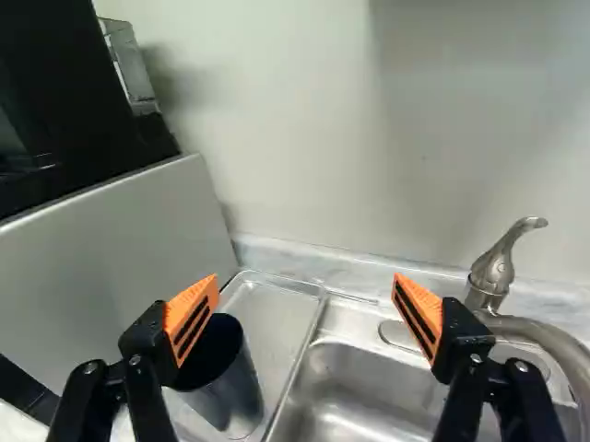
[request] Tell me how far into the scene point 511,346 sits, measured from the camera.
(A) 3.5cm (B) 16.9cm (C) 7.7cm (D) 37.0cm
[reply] (D)
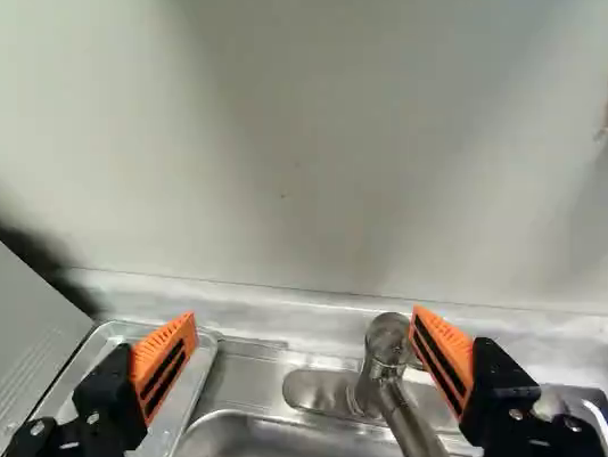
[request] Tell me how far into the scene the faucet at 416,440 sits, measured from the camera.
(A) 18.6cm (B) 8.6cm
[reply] (A)
